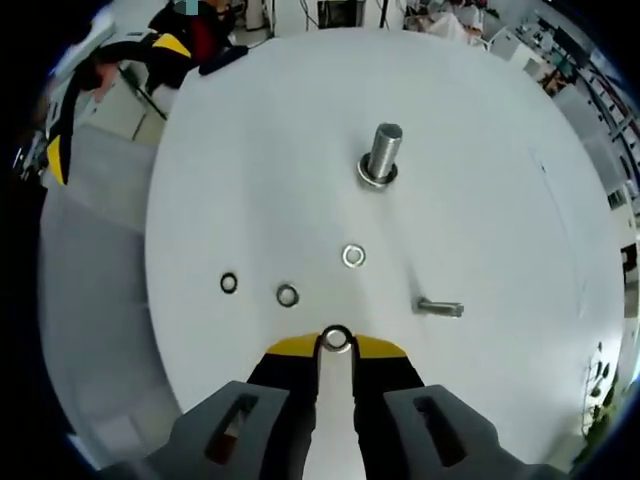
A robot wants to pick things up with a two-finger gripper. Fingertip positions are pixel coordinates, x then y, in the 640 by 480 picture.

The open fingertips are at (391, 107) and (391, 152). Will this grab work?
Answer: No

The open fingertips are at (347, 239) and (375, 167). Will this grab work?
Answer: No

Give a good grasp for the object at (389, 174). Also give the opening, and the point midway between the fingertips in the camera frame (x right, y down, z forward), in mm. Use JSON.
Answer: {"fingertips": [[343, 156], [417, 159]], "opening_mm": 60, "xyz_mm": [43, -68, 151]}

